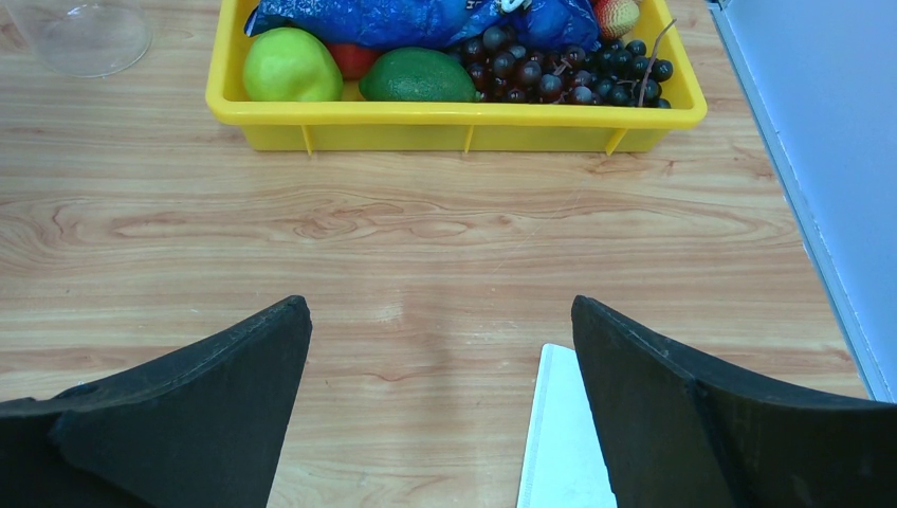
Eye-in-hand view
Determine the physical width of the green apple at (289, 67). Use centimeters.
~6.4 cm
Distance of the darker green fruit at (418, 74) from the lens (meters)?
~0.335 m
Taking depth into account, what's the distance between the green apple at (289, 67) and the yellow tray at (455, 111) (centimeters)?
~11.9 cm
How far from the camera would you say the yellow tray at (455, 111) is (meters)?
~0.321 m
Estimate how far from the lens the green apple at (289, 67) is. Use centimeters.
~31.4 cm
